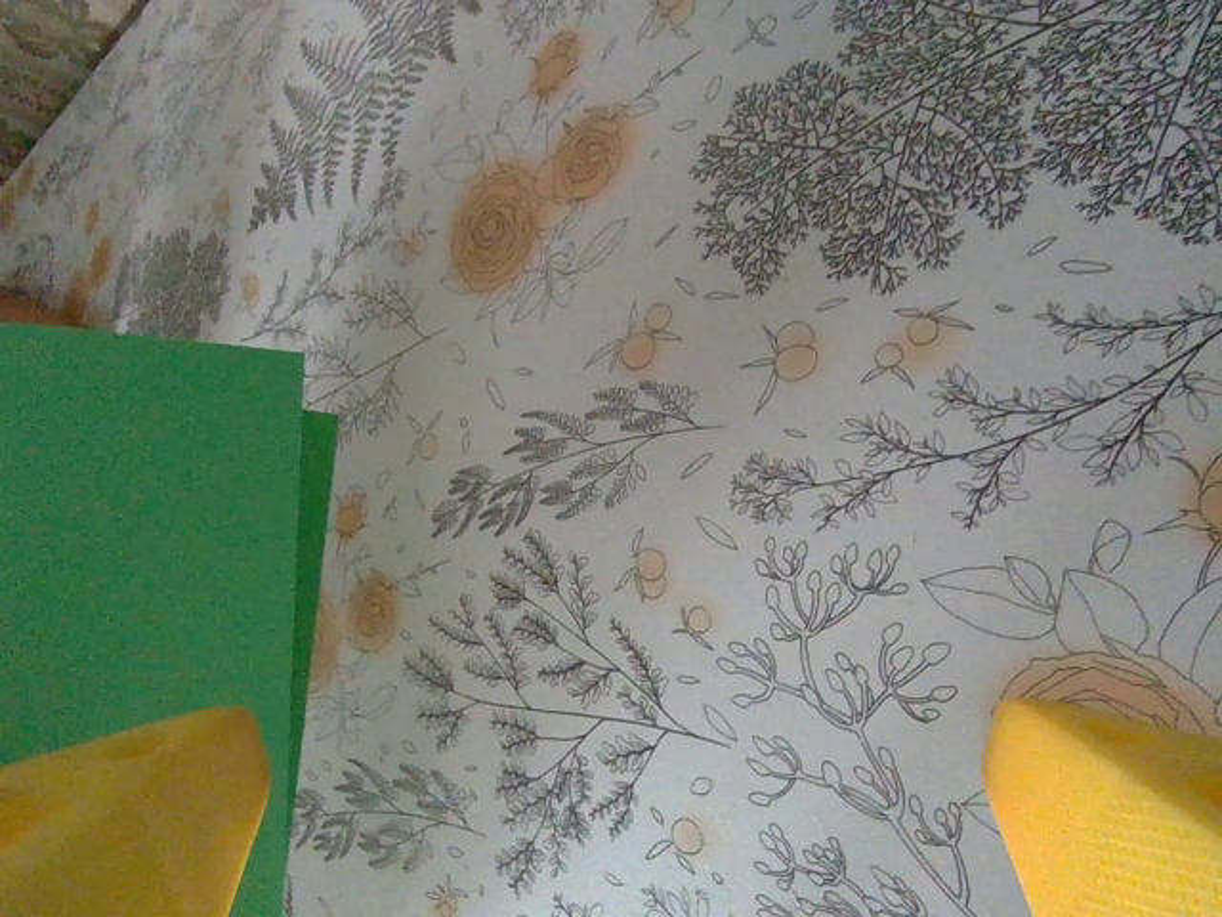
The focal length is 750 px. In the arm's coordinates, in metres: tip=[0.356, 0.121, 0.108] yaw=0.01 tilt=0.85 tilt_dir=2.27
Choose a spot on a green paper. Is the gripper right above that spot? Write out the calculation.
Green paper: at (149, 453)
Where the gripper would land: (866, 672)
Error right in the image ≈ -0.124 m
Error up in the image ≈ 0.050 m
Image right, in the arm's axes = (cos(yaw), sin(yaw)) = (cos(0.01), sin(0.01)) = (1.000, 0.010)
Image up, in the arm's axes = (-sin(yaw), cos(yaw)) = (-0.010, 1.000)
Move = error right × image right + error up × image up = -0.124 × (1.000, 0.010) + 0.050 × (-0.010, 1.000) = (-0.124, 0.049) m
New position = tip + move = (0.356, 0.121) + (-0.124, 0.049) = (0.232, 0.170) m
Length of the move = √((-0.124)² + 0.049²) = 0.133 m
Lined up (within 0.02 m)? 0.133 ≥ 0.02, so no
